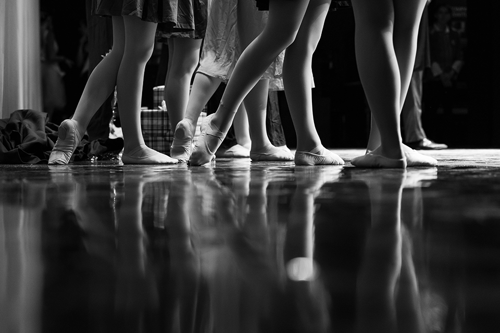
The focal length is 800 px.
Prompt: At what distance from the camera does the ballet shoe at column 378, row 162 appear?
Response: Around 2.63 m

